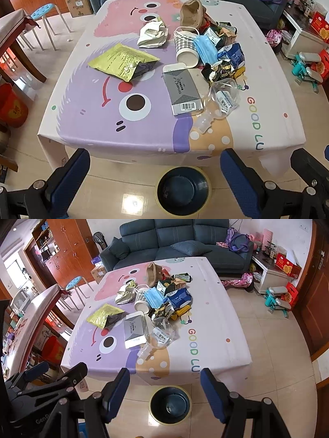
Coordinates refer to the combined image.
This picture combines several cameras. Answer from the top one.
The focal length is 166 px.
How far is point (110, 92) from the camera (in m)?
0.363
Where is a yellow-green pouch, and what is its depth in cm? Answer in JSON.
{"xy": [121, 59], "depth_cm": 37.3}
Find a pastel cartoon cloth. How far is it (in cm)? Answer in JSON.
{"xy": [90, 94], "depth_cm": 36.4}
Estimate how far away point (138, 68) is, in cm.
37.4
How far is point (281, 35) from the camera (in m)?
1.140
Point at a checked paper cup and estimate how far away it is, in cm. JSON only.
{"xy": [185, 47], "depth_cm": 35.4}
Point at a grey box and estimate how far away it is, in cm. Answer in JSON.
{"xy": [182, 90], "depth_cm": 32.8}
